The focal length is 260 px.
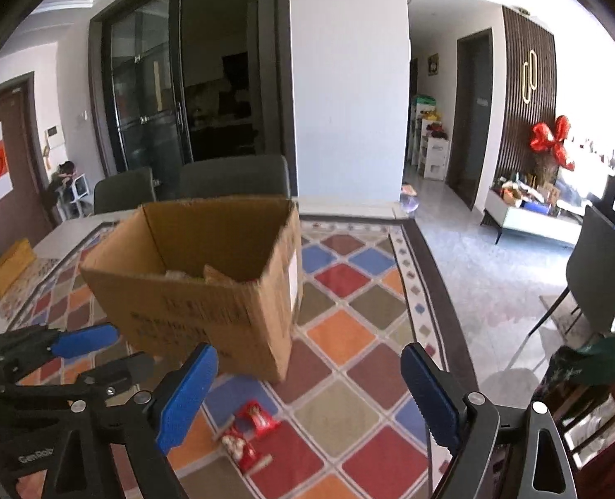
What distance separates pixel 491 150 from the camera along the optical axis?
1832 mm

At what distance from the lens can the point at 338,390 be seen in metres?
0.24

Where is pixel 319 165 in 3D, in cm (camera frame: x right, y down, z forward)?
(6.3, -46.5, 135.5)

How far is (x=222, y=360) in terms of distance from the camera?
0.24 metres

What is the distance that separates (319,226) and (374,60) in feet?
3.48

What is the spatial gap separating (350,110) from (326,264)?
1.07 metres

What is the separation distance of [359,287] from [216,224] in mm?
224

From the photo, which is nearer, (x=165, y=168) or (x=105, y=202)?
(x=105, y=202)

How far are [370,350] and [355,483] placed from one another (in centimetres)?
15.9

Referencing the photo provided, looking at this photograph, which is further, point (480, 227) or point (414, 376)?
point (480, 227)

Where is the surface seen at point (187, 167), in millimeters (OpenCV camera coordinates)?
(-376, -266, 715)

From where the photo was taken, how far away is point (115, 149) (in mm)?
1464

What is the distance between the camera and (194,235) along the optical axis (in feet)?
1.07

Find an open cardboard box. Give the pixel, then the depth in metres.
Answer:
(206,305), 0.181 metres

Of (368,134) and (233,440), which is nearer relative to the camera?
(233,440)

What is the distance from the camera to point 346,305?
0.35 meters

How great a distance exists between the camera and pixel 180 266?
36.2 cm

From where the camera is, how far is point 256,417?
203 mm
